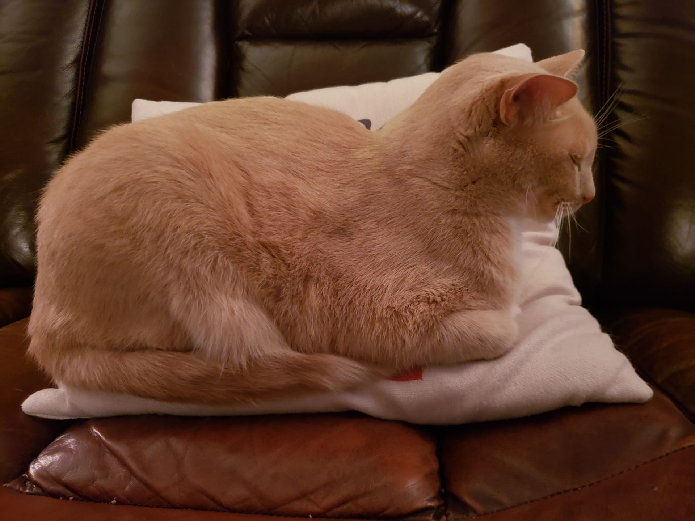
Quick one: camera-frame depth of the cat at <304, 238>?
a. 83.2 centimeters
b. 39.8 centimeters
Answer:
b
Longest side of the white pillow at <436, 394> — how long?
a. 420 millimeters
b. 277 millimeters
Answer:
a
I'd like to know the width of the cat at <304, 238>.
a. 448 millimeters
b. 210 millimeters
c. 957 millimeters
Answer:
b
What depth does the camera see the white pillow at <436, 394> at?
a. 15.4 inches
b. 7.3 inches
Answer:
a
